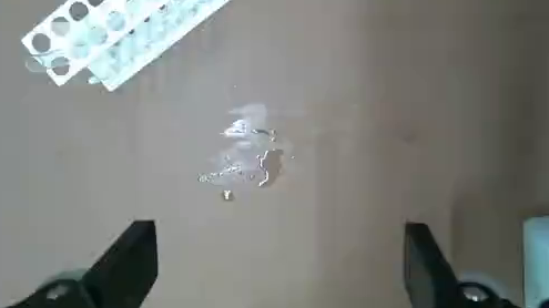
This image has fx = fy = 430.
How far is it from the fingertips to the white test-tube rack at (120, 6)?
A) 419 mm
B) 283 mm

A) 419 mm

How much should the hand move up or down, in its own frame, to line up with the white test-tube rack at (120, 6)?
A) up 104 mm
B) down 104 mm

A) up 104 mm

